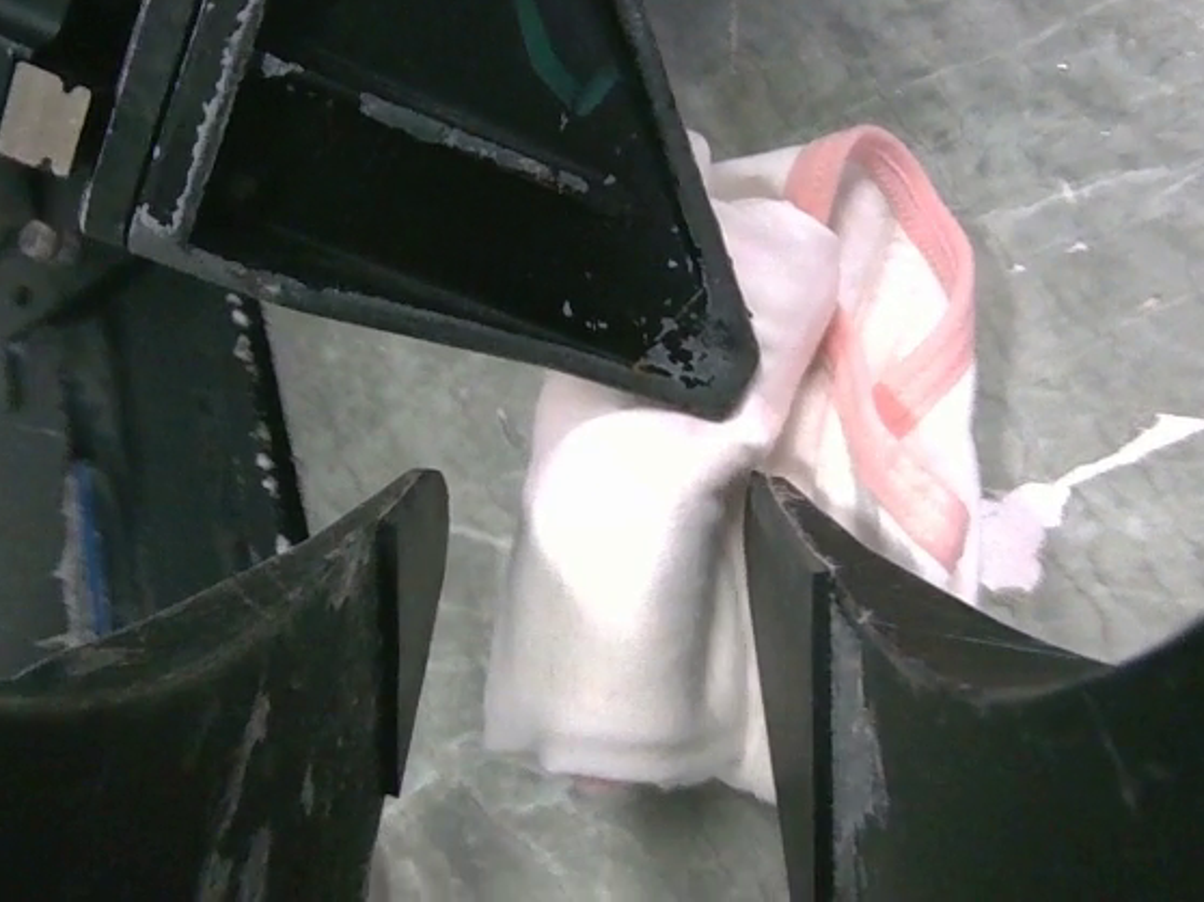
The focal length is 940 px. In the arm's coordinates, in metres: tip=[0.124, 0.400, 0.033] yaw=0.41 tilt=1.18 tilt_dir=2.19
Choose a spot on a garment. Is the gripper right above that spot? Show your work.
Garment: pixel (620, 691)
Going straight down, the gripper lands at: (598, 497)
Error right in the image ≈ 0.004 m
Error up in the image ≈ -0.029 m
Image right, in the arm's axes = (cos(yaw), sin(yaw)) = (cos(0.41), sin(0.41)) = (0.917, 0.399)
Image up, in the arm's axes = (-sin(yaw), cos(yaw)) = (-0.399, 0.917)
Move = error right × image right + error up × image up = 0.004 × (0.917, 0.399) + (-0.029) × (-0.399, 0.917) = (0.015, -0.025) m
Goal = tip + move = (0.124, 0.400) + (0.015, -0.025) = (0.139, 0.375) m
Length of the move = √(0.015² + (-0.025)²) = 0.029 m
Lined up (within 0.02 m)? 0.029 ≥ 0.02, so no
